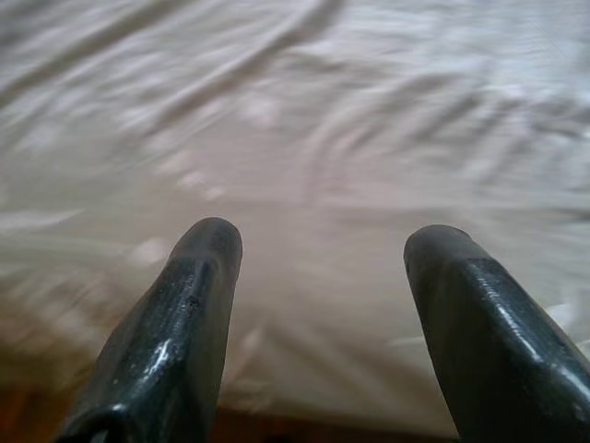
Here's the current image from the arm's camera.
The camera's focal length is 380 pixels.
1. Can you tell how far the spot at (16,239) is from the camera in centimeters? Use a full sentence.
The camera sees the spot at (16,239) at a depth of 27.7 cm.
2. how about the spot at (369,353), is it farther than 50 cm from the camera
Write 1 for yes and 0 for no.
0
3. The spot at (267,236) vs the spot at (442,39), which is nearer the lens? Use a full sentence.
Of the spot at (267,236) and the spot at (442,39), the camera is closer to the spot at (267,236).
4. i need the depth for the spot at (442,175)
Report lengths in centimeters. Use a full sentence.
From the viewpoint of this photo, the spot at (442,175) is 32.1 cm away.
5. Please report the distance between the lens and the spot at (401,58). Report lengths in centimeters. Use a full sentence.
The spot at (401,58) lies at roughly 36.5 cm from the camera.
